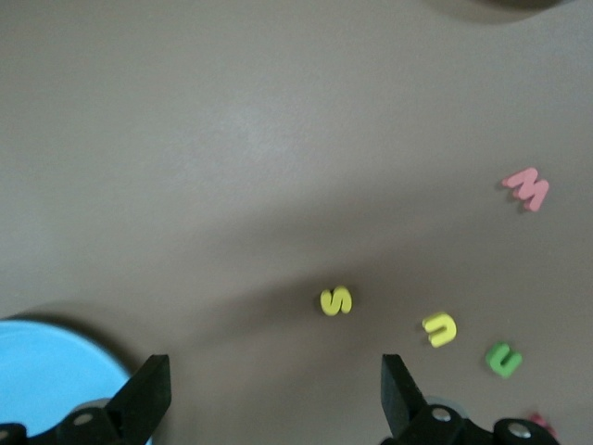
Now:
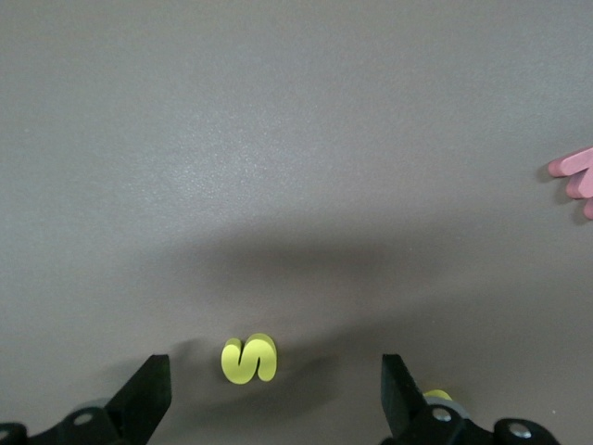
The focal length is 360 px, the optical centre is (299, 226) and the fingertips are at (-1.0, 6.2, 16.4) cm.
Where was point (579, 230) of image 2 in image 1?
[521, 216]
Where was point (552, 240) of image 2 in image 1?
[506, 223]
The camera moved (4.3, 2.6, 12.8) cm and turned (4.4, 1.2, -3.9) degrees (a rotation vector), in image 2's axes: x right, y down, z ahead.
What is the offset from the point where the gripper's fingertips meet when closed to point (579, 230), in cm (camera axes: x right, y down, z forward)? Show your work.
In image 1: (521, 216)
Lens distortion: small
Corrected for the turn = (521, 216) rotated by (-4.4, -1.2, 3.9) degrees = (510, 258)
Disparity in x = 510 - 579 = -69 px
Pixels from centre = 510 - 299 = 211 px
Depth = (focal length * move right - pixels from centre * move ahead) / disparity = (360 * 4.3 - 211 * 12.8) / (-69) = (1548 - 2700.8) / (-69) = -1152.8 / (-69) = 16.7 cm
Right of the camera: about 13.2 cm
Down from the camera: about 0.2 cm
Offset = (right, down, depth) - fingertips = (13.2, 0.2, 16.7) - (-1.0, 6.2, 16.4) = (14.2, -6.0, 0.3) cm
Between the fingers? no
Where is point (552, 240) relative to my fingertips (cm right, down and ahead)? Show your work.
In image 1: (506, 223)
Lens distortion: small
Corrected for the turn = (506, 223) rotated by (-4.4, -1.2, 3.9) degrees = (496, 264)
Disparity in x = 496 - 552 = -56 px
Pixels from centre = 496 - 299 = 197 px
Depth = (focal length * move right - pixels from centre * move ahead) / disparity = (360 * 4.3 - 197 * 12.8) / (-56) = (1548 - 2521.6) / (-56) = -973.6 / (-56) = 17.4 cm
Right of the camera = (x - centre x) * depth / focal length = (552 - 299) * 17.4 / 360 = 12.2 cm
Down from the camera = (y - centre y) * depth / focal length = (240 - 226) * 17.4 / 360 = 0.7 cm
Offset = (right, down, depth) - fingertips = (12.2, 0.7, 17.4) - (-1.0, 6.2, 16.4) = (13.2, -5.5, 1.0) cm
Between the fingers? no
